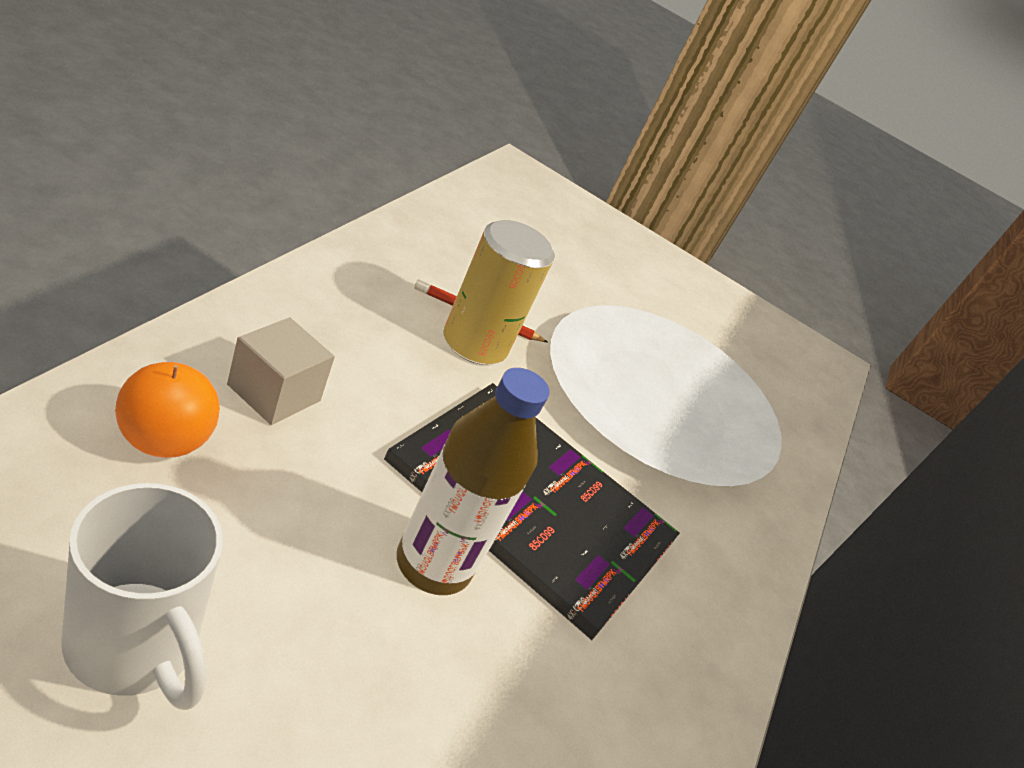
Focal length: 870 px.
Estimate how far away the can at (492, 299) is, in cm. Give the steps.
Actual size ≈ 13.3 cm
Edge pixels: (465, 359), (527, 226)
Size in pixels = sqrt((527 - 465)^2 + (359 - 226)^2) = 147 px
Depth = focal length * actual size / size in pixels = 870 * 13.3 / 147 = 78.7 cm
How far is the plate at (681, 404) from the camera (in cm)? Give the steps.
Actual size ≈ 24.8 cm
Edge pixels: (555, 329), (776, 461)
Size in pixels = sqrt((776 - 555)^2 + (461 - 329)^2) = 257 px
Depth = focal length * actual size / size in pixels = 870 * 24.8 / 257 = 84.0 cm
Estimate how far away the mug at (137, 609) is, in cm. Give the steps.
Actual size ≈ 11.5 cm
Edge pixels: (127, 694), (153, 484)
Size in pixels = sqrt((153 - 127)^2 + (694 - 484)^2) = 212 px
Depth = focal length * actual size / size in pixels = 870 * 11.5 / 212 = 47.2 cm
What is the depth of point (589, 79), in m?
3.431
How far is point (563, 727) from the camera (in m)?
0.558
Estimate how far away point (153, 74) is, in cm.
221.3
